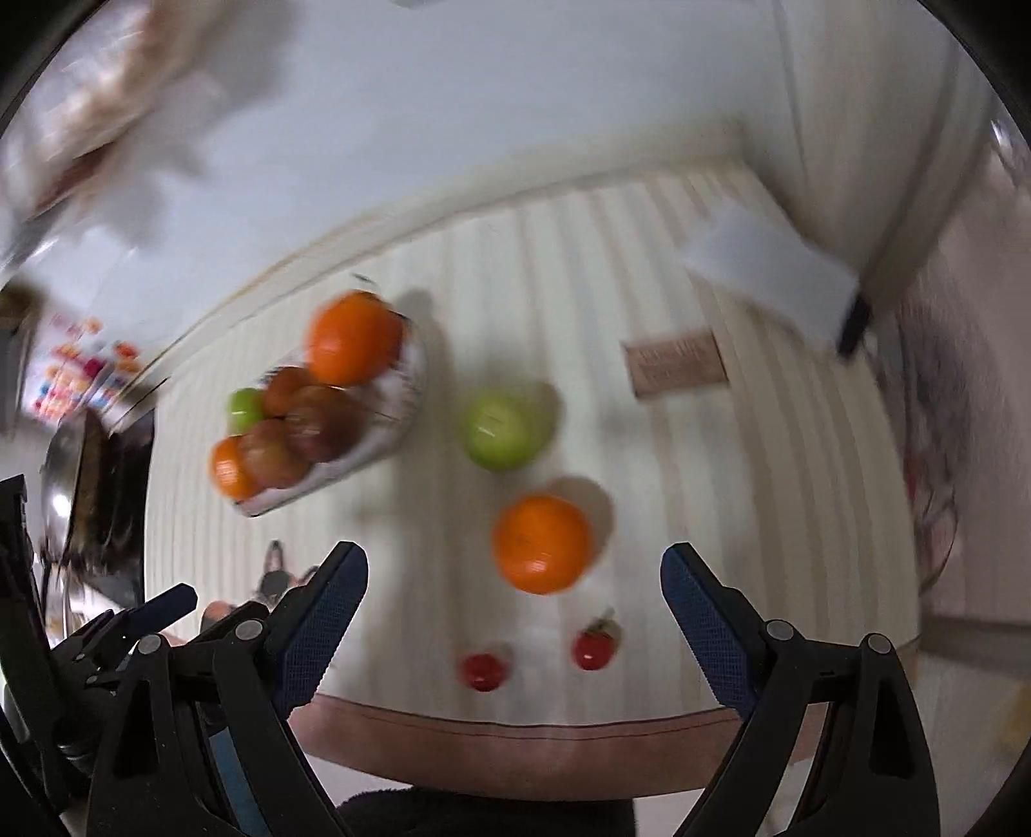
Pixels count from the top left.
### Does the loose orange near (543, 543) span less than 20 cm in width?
yes

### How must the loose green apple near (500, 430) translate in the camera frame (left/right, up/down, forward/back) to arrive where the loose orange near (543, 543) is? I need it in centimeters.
right: 2.5, down: 6.5 and back: 2.1

